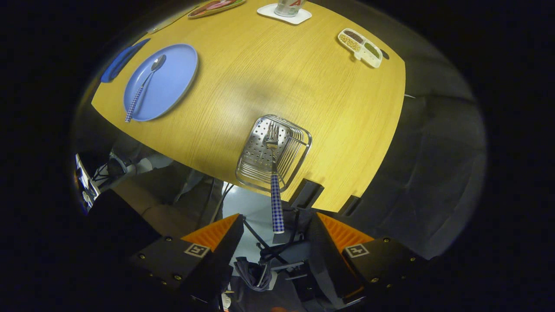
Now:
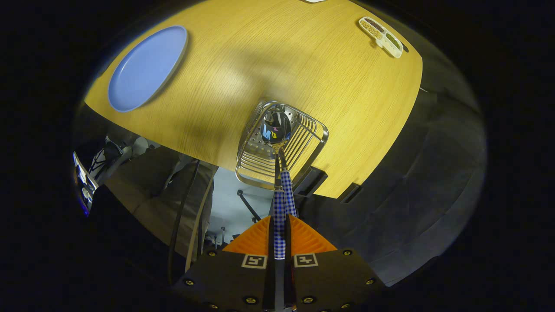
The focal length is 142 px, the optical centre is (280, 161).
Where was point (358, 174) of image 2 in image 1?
[355, 187]
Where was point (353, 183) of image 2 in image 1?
[352, 196]
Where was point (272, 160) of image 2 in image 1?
[269, 172]
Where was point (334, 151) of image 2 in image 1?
[327, 164]
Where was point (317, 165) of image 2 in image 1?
[313, 178]
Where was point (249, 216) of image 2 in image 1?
[253, 242]
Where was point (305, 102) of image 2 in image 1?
[295, 119]
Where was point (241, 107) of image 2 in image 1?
[242, 125]
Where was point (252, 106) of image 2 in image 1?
[250, 124]
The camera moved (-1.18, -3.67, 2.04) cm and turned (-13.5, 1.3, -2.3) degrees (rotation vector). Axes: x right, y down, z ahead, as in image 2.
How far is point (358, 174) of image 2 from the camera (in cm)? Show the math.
In image 1: (355, 187)
Lens distortion: too large to triangulate
Depth ≈ 32.9 cm
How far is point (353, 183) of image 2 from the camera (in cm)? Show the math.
In image 1: (352, 196)
Lens distortion: too large to triangulate
Depth ≈ 34.0 cm
